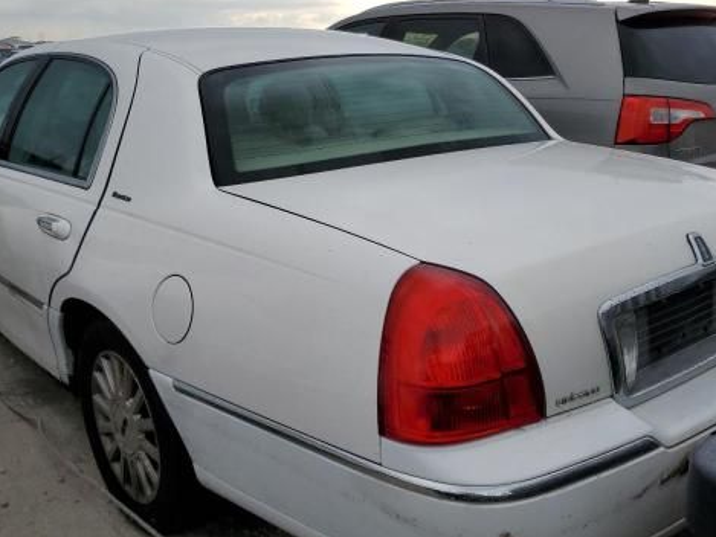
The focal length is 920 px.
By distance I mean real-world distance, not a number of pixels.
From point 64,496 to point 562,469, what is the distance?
74.6 inches

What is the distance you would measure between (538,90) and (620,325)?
336cm

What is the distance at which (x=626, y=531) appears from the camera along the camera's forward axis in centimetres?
200

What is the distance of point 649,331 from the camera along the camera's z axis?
214 cm

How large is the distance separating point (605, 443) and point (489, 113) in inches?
64.2

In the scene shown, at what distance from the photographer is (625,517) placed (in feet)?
6.48

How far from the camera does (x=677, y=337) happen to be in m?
2.22

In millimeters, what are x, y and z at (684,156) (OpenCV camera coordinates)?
(1677, -576, 4742)

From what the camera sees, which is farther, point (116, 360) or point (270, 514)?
point (116, 360)

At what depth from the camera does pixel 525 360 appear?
6.26 feet

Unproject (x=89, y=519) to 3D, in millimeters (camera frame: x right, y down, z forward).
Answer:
(-863, 806, 2936)

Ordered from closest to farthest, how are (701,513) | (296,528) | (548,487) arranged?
(701,513), (548,487), (296,528)

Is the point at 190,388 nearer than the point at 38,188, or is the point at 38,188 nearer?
the point at 190,388

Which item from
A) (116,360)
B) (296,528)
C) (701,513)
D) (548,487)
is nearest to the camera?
(701,513)

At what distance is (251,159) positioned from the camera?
2595mm

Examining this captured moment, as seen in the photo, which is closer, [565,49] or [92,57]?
[92,57]

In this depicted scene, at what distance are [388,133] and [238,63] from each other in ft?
1.74

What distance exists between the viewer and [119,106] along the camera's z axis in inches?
115

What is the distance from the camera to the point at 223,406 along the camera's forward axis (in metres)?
2.27

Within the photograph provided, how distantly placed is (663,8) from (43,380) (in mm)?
3644

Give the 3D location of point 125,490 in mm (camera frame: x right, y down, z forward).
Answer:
(-745, 713, 2937)

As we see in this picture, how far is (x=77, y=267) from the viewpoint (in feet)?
9.34

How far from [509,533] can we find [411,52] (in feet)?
6.85
